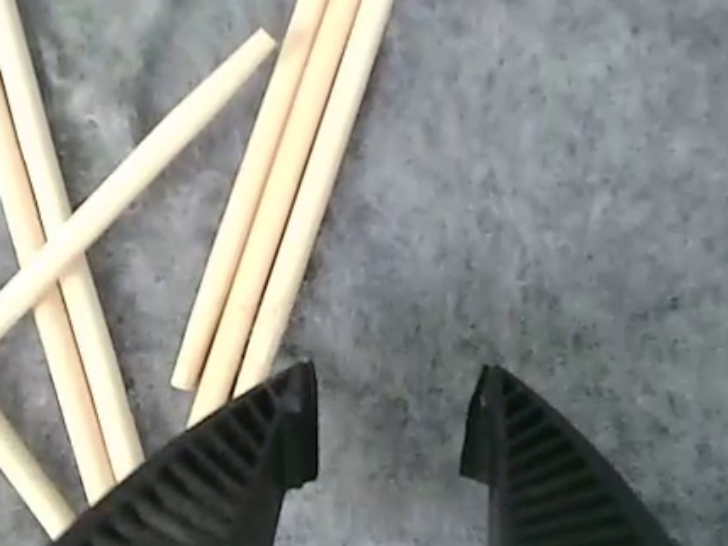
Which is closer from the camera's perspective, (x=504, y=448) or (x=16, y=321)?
(x=504, y=448)

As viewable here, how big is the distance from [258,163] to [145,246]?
0.027m

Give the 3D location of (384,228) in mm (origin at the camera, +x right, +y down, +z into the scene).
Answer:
(4, -8, 139)

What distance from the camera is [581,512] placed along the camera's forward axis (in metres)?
0.095

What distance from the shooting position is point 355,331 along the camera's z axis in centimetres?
13.9

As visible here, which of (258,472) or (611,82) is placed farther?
(611,82)

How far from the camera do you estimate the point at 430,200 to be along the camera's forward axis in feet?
0.453

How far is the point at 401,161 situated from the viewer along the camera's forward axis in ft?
0.456

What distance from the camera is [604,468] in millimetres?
103

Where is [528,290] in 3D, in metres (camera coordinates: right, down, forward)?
(0.029, 0.003, 0.135)

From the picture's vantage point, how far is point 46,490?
0.140 meters

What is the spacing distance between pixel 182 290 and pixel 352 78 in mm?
50

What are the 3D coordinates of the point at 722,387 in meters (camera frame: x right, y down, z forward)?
(0.061, 0.020, 0.130)

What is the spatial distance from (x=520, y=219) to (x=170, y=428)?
0.074 meters

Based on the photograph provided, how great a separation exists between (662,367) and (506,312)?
2.8 centimetres

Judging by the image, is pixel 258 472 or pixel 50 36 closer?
pixel 258 472

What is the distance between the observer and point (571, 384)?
133 mm

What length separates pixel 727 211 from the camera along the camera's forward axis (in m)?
0.132

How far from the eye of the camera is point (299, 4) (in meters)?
0.140

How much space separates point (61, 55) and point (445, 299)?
0.284 feet

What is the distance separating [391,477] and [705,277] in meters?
0.065
